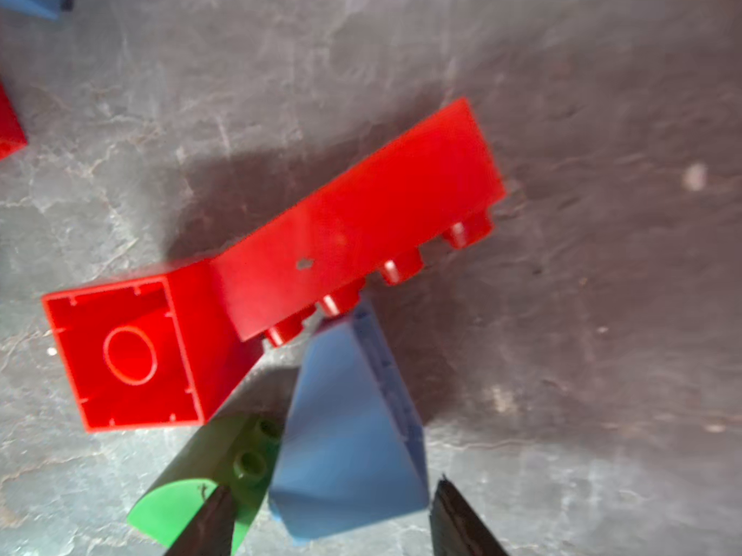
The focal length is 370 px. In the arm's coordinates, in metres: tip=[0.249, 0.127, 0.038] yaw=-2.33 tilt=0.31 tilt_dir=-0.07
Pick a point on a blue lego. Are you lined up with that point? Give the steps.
Blue lego: at (348, 480)
Where the gripper would land: (325, 507)
Offset right in the picture ≈ 0.006 m
Offset up in the picture ≈ 0.011 m
Picture right, in the arm's axes = (cos(yaw), sin(yaw)) = (cos(-2.33), sin(-2.33)) = (-0.688, -0.725)
Picture up, in the arm's axes = (-sin(yaw), cos(yaw)) = (0.725, -0.688)
Move = offset right · picture right + offset up · picture up = 0.006 · (-0.688, -0.725) + 0.011 · (0.725, -0.688) = (0.004, -0.012) m
Goal = tip + move = (0.249, 0.127) + (0.004, -0.012) = (0.253, 0.115) m
Distance to move = √(0.004² + (-0.012)²) = 0.013 m
Lined up (within 0.02 m)? 0.013 < 0.02, so yes
